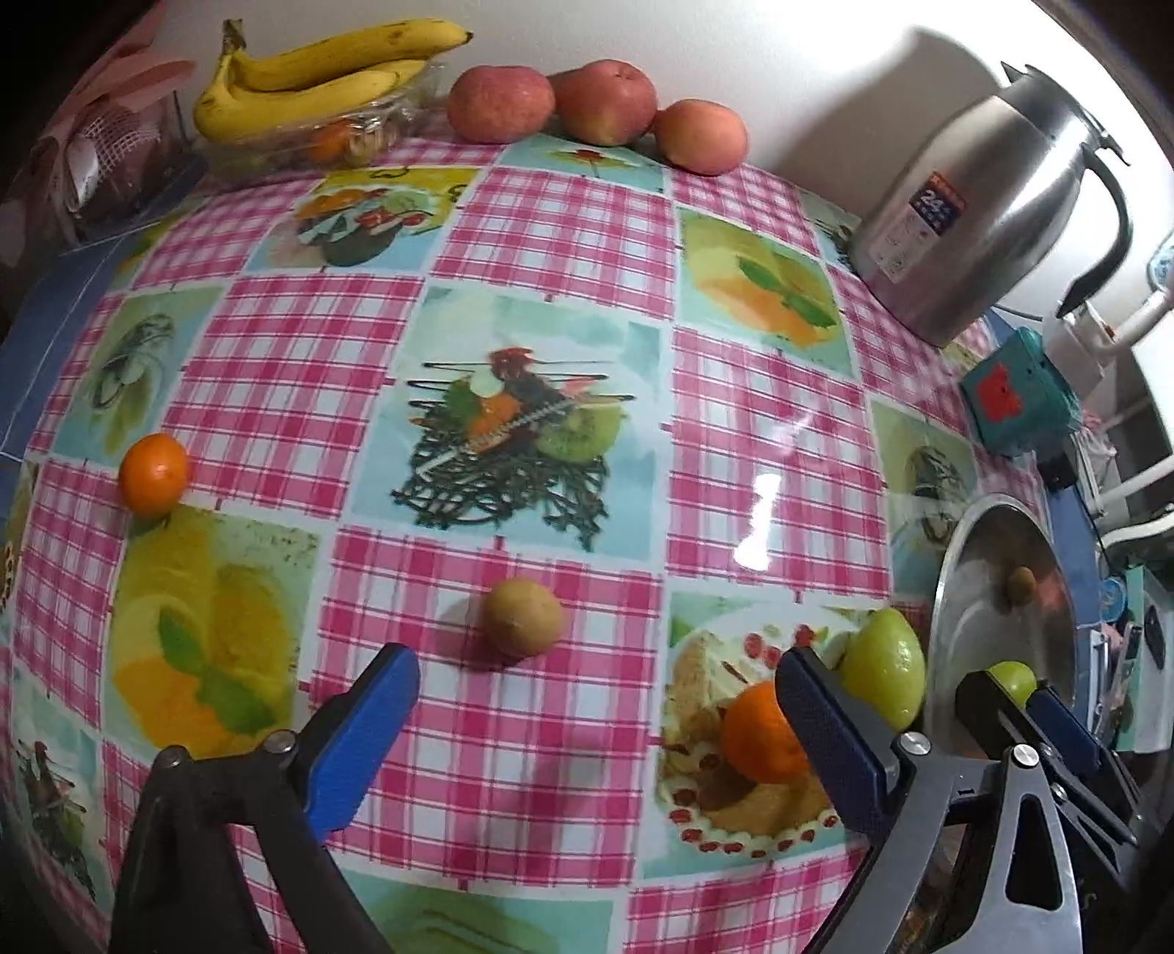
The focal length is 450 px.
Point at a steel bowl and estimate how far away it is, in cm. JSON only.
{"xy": [972, 581], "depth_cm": 20.4}
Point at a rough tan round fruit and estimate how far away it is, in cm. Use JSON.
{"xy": [519, 610], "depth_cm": 13.2}
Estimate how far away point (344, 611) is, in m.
0.139
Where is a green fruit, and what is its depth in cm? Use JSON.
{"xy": [882, 667], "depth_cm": 14.2}
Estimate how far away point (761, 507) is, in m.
0.185
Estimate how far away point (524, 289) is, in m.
0.195
